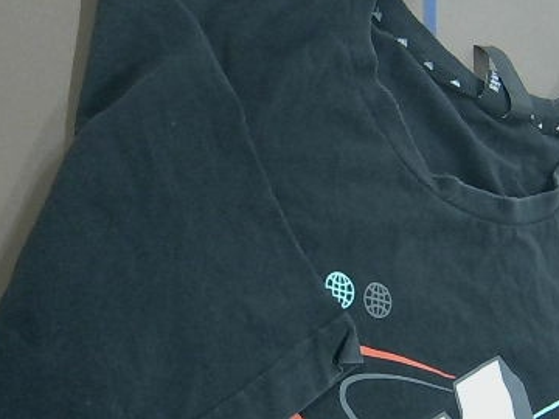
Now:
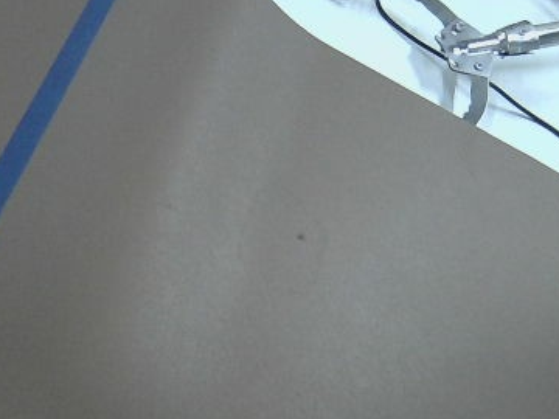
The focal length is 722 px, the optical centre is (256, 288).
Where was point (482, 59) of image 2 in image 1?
out of view
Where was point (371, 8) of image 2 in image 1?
out of view
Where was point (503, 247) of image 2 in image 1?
out of view
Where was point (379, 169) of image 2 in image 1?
out of view
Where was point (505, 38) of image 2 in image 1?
out of view
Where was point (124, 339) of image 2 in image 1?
out of view
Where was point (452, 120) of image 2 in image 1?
out of view
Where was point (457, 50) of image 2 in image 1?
out of view
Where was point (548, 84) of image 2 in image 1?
out of view
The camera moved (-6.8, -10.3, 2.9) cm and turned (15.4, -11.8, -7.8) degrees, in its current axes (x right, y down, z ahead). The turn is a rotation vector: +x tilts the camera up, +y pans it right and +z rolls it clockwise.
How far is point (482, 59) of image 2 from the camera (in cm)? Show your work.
Same point in image 1: out of view, so can't triangulate
Depth by eye ~ 55.5 cm
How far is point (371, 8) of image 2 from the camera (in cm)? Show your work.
Same point in image 1: out of view, so can't triangulate
Depth by eye ~ 57.0 cm
